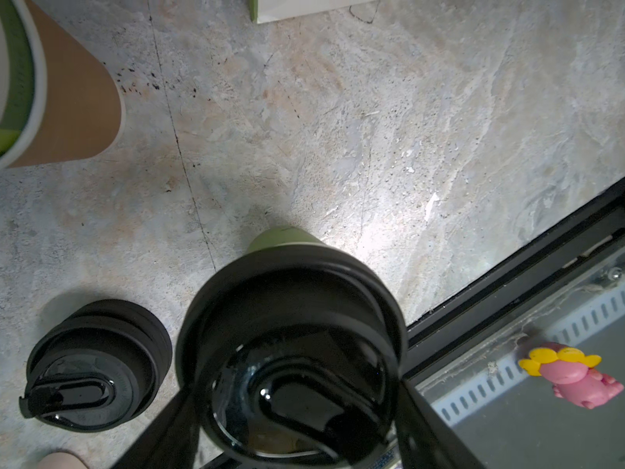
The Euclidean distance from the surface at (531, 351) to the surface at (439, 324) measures 9.0 cm.
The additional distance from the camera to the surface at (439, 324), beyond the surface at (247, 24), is 8.1 cm.
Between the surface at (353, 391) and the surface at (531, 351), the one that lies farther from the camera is the surface at (531, 351).
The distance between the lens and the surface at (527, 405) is 30.0 cm.
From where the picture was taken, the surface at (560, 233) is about 26.3 cm away.
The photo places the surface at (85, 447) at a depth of 22.5 cm.
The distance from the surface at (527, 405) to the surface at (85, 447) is 45.2 cm.
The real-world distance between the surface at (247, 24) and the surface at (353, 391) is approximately 21.4 cm.
